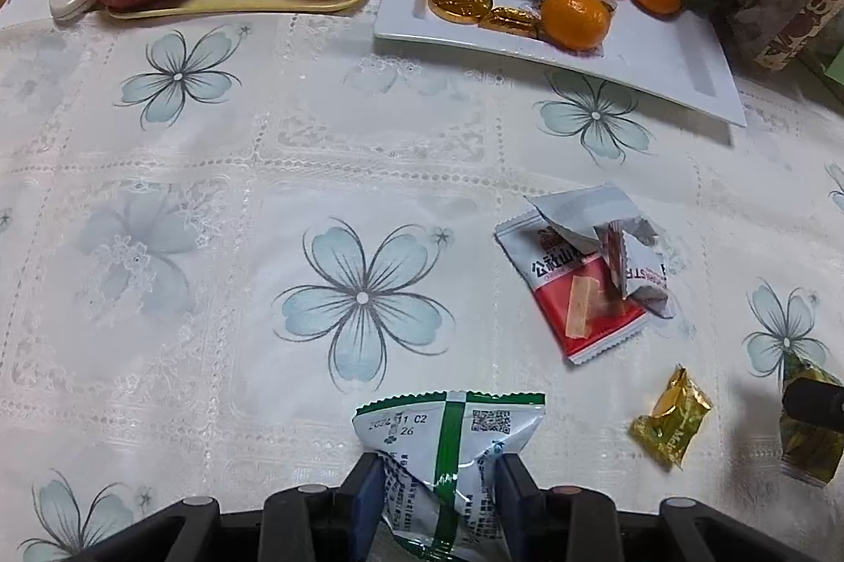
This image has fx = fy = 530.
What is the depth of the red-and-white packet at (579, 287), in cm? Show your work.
Physical size ~ 7.9 cm
Edge pixels: (533, 210), (613, 345)
Size in pixels = sqrt((613 - 533)**2 + (345 - 210)**2) = 157 px
Distance from the camera = focal length * physical size / size in pixels = 530 * 7.9 / 157 = 26.7 cm
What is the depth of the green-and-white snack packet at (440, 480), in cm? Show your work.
Physical size ~ 5.1 cm
Edge pixels: (431, 561), (451, 392)
Size in pixels = sqrt((451 - 431)**2 + (561 - 392)**2) = 170 px
Distance from the camera = focal length * physical size / size in pixels = 530 * 5.1 / 170 = 15.9 cm
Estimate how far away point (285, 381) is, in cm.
22.4
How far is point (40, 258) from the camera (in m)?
0.215
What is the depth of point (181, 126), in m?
0.245
